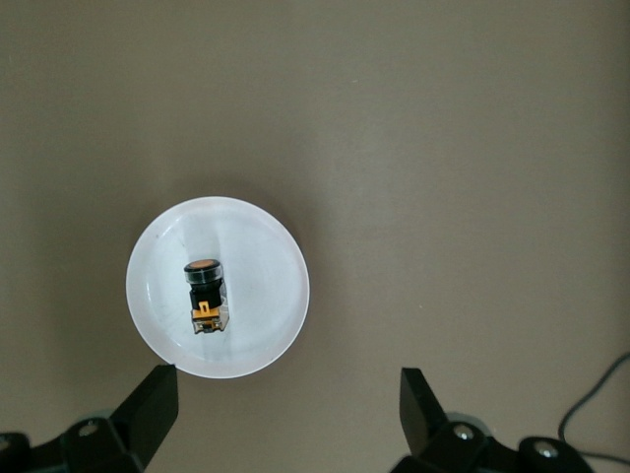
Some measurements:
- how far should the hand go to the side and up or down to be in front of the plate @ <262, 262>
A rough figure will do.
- 43 millimetres left, then 9 millimetres up.
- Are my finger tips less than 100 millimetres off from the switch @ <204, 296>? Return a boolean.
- False
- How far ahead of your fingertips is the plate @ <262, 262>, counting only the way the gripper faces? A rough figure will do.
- Approximately 227 millimetres.
